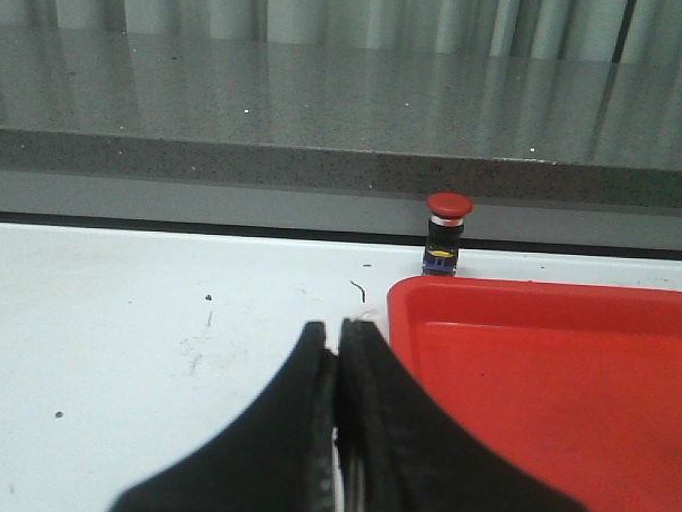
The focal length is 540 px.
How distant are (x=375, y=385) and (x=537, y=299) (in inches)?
14.33

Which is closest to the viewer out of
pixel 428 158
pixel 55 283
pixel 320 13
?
pixel 55 283

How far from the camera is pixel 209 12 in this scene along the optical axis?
103.6 centimetres

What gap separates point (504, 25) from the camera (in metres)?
1.062

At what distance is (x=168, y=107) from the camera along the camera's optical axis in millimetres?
599

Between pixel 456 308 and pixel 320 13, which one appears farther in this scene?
pixel 320 13

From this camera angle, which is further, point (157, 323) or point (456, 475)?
point (157, 323)

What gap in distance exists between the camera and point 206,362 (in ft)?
1.250

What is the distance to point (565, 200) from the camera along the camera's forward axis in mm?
522

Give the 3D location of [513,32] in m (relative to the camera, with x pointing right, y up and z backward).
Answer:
(0.346, 0.448, -1.086)

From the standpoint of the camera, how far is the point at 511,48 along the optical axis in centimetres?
110.3

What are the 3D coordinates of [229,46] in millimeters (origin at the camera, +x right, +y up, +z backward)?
(-205, 386, -997)

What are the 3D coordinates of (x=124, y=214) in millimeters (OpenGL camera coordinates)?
(-219, 42, -553)

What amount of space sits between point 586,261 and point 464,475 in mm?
524

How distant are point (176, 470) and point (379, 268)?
17.43 inches

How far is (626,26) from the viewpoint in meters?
1.070

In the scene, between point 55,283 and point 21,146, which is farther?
point 21,146

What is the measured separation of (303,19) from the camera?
1.038 meters

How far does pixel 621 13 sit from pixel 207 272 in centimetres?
99.5

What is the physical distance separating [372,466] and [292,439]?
0.012m

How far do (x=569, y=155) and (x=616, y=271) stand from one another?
11.9 cm

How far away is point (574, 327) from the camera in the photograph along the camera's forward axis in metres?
0.429

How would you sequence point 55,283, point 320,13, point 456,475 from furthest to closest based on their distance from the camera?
point 320,13 > point 55,283 > point 456,475
